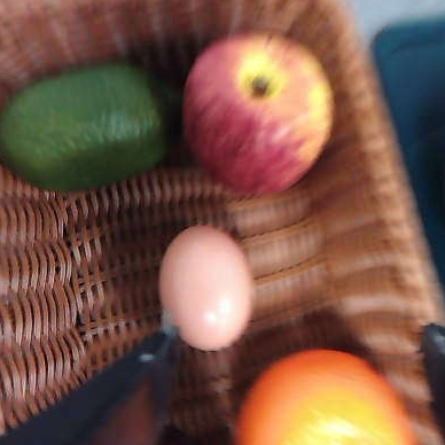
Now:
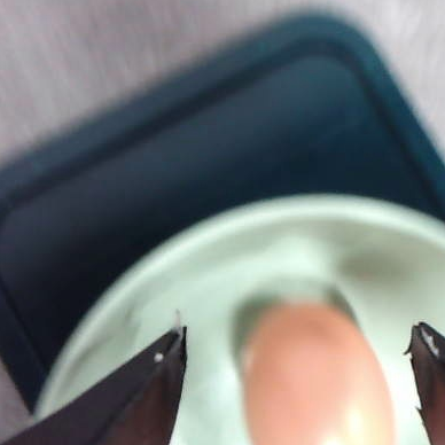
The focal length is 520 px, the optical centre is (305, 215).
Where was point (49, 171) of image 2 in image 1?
[437, 33]
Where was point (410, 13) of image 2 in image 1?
out of view
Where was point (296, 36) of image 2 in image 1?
out of view
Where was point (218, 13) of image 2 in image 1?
out of view
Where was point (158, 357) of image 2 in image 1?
on the gripper
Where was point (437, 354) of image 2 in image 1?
on the gripper
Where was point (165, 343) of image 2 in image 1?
on the gripper
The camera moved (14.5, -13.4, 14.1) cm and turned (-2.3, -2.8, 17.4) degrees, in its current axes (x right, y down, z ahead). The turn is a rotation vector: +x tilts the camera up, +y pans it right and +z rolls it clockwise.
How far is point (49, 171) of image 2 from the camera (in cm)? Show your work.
In image 1: (437, 33)
Lens distortion: small
Without the rotation = (437, 33) rotated by (2.3, 2.8, -17.4) degrees = (401, -29)
Shift in x = 401 - 49 = 352 px
Pixels from centre = 401 - 305 = 96 px
Depth = (focal length × move right - pixels from centre × move ahead) / shift = (520 × 14.5 - 96 × 14.1) / 352 = (7540 - 1353.6) / 352 = 6186.4 / 352 = 17.6 cm
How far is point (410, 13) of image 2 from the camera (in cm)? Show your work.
In image 1: out of view, so can't triangulate
Depth by eye ≈ 20.3 cm
